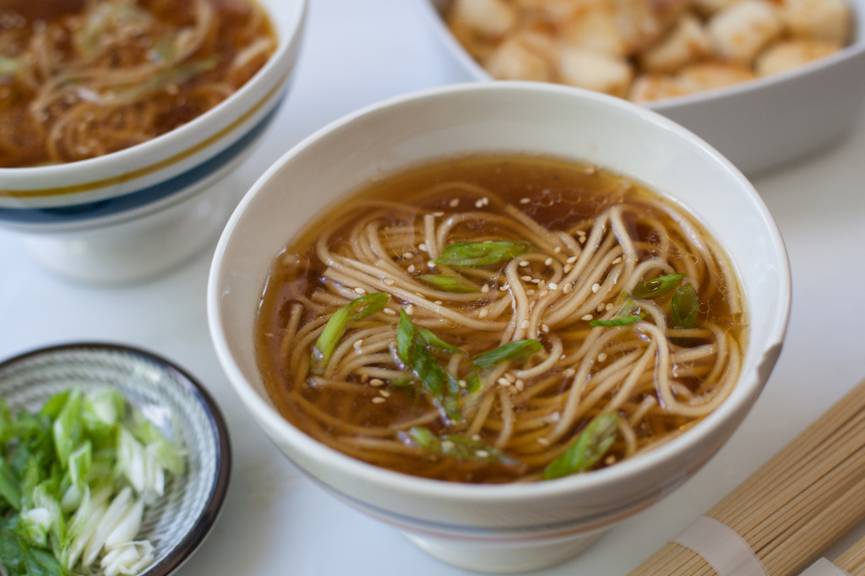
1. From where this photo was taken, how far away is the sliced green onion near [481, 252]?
around 319 millimetres
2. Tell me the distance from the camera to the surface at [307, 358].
around 299 millimetres
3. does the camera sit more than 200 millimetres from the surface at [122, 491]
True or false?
true
